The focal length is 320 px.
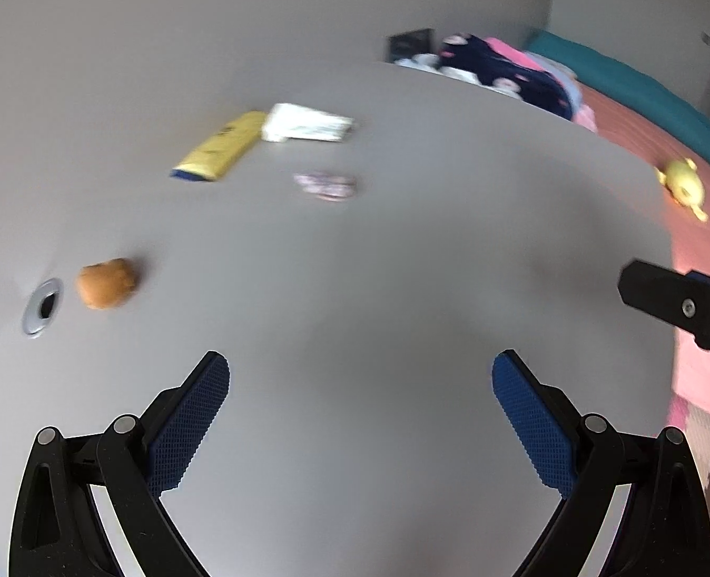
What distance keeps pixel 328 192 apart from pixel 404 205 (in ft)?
0.191

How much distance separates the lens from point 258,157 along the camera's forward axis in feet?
0.929

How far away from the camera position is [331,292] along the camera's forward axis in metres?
0.196

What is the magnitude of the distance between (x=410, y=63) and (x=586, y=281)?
0.517m

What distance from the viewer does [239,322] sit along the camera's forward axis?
186mm

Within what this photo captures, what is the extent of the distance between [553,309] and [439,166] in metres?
0.158

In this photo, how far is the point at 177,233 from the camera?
0.231 meters

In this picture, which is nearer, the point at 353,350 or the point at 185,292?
the point at 353,350

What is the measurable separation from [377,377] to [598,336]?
14.7cm

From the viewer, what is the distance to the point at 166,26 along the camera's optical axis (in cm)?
18.9

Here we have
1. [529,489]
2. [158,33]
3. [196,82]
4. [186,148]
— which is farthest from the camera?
[186,148]

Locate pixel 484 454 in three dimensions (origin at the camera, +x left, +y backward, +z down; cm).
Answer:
(-6.4, -13.8, 8.4)

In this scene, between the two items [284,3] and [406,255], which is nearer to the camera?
[406,255]

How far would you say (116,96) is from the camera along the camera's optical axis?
0.642ft

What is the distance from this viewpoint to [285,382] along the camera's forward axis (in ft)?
0.542

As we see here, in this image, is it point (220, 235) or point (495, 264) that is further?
point (220, 235)

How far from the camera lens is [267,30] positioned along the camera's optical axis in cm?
27.9

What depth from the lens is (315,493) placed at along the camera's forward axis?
0.132m

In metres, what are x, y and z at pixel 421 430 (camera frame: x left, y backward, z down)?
(-0.033, -0.148, 0.071)

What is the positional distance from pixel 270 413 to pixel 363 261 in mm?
109

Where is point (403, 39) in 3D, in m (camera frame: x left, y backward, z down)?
(-0.087, -0.467, -0.458)

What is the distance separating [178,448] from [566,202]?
0.311 m

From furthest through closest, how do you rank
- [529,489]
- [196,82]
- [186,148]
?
[186,148] → [196,82] → [529,489]
